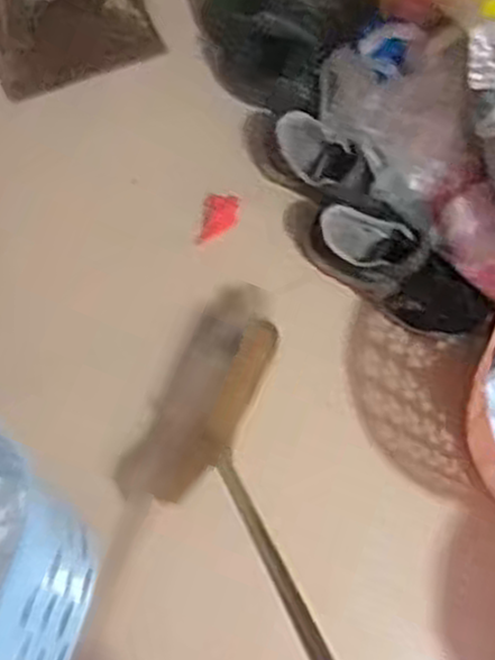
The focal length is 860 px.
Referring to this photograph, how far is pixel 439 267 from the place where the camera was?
1.156 m

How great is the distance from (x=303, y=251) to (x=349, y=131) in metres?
0.184

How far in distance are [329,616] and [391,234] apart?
1.728 feet

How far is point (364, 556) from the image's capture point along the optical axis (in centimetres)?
121.3

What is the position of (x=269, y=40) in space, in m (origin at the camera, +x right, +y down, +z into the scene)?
(0.033, -0.423, 1.230)

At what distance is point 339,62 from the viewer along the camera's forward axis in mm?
1171

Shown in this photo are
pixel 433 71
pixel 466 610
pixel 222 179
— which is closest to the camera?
pixel 433 71

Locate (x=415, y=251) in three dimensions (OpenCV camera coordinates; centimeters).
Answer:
(22.8, -10.6, 116.6)

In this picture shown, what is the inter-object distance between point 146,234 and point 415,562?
669 millimetres

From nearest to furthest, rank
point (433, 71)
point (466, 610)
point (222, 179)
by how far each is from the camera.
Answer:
point (433, 71), point (466, 610), point (222, 179)

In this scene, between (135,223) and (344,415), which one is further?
(135,223)

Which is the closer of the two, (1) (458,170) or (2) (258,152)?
(1) (458,170)

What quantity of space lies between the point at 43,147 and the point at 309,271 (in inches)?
20.55

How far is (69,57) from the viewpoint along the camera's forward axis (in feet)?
4.534

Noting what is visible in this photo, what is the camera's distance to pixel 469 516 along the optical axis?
3.841ft

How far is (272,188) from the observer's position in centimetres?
128.4

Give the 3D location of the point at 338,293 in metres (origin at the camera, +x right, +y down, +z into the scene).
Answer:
(0.129, -0.053, 1.228)

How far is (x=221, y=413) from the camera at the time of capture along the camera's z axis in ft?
3.585

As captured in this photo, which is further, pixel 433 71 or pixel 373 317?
pixel 373 317

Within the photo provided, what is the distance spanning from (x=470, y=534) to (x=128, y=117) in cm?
81.6

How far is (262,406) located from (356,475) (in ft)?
0.537

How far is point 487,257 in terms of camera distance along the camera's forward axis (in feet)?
3.640

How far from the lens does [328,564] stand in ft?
4.066
